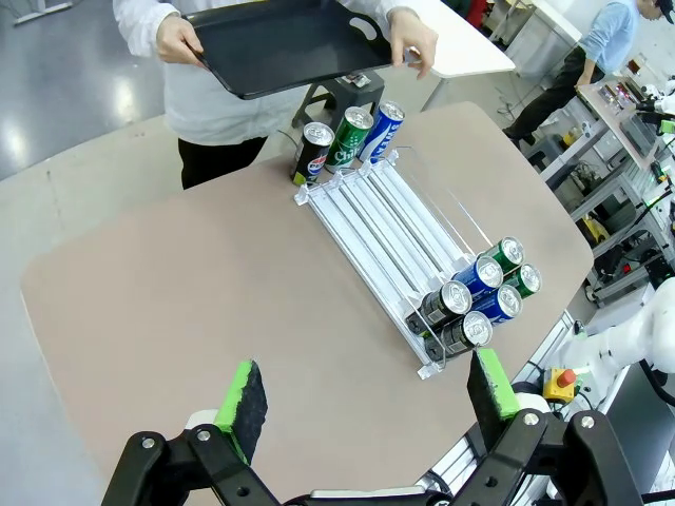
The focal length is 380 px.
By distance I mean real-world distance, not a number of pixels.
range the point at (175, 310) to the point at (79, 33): 263.9 cm.
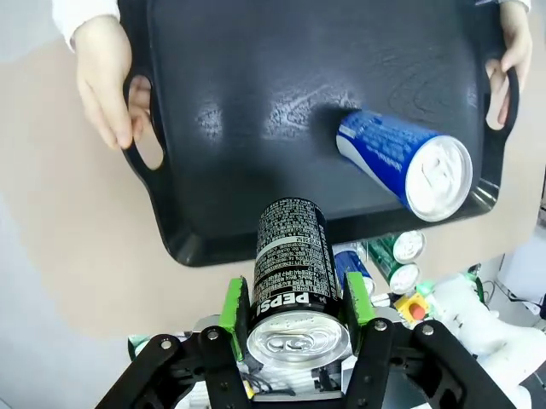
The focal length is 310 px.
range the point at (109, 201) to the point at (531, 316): 252.3 cm.
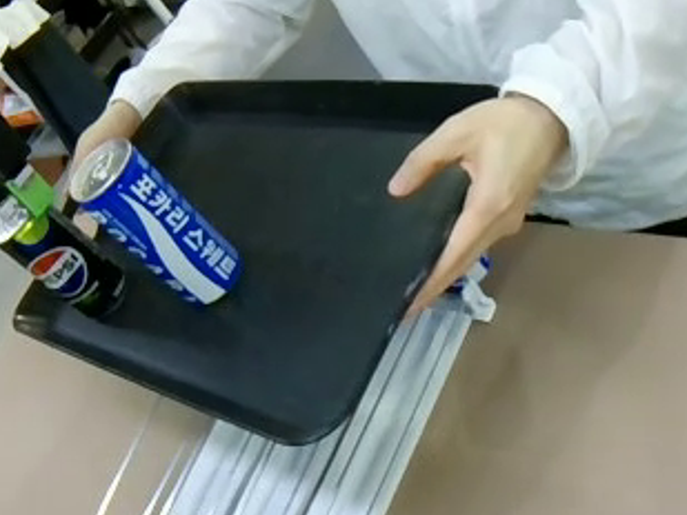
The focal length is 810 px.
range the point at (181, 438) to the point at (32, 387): 34.1 cm.
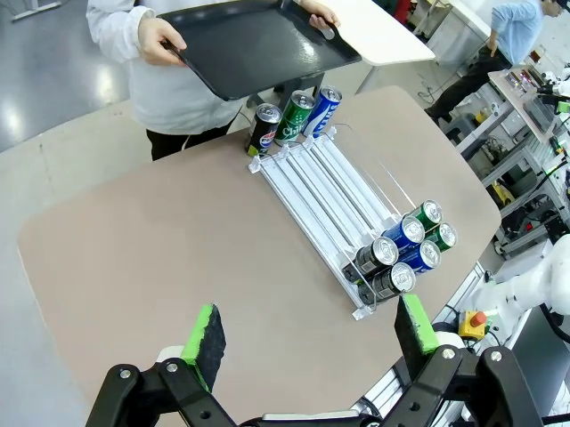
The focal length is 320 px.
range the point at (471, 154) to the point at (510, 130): 92.6 cm.
